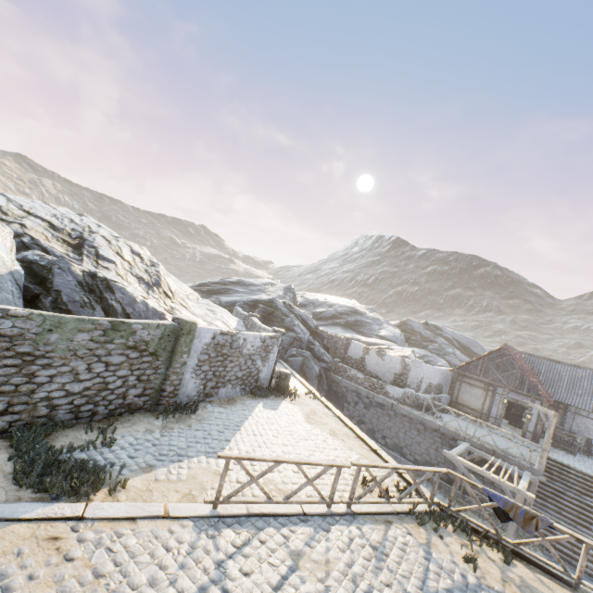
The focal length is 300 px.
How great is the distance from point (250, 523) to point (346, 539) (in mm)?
2205

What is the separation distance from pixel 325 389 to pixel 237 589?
1935 centimetres

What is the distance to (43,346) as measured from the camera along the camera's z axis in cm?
717

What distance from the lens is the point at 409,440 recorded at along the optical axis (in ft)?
62.7

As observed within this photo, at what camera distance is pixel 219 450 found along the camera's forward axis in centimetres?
876

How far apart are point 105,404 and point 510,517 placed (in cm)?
1189

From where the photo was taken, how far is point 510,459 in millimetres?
15695

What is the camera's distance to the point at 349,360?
24.6m

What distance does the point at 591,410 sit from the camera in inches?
843

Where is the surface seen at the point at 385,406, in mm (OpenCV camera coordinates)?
(6267, 7696, 20781)

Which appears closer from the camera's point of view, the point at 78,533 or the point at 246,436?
the point at 78,533

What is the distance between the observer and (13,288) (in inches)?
362

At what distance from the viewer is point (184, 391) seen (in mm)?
10961

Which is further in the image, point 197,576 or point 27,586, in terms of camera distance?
point 197,576

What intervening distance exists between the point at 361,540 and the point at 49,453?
7.36m

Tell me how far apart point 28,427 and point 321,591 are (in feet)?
24.8

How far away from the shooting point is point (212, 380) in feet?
39.4

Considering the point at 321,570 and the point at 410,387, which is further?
the point at 410,387

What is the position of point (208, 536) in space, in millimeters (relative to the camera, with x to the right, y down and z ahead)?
(-1700, 4669, 5758)

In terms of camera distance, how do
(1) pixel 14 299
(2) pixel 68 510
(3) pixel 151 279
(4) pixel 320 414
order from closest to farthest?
(2) pixel 68 510
(1) pixel 14 299
(4) pixel 320 414
(3) pixel 151 279

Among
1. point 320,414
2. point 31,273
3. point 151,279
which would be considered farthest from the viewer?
point 151,279

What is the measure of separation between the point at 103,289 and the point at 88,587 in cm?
896

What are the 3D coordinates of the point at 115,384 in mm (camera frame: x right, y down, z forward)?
(-5384, 2630, 8812)
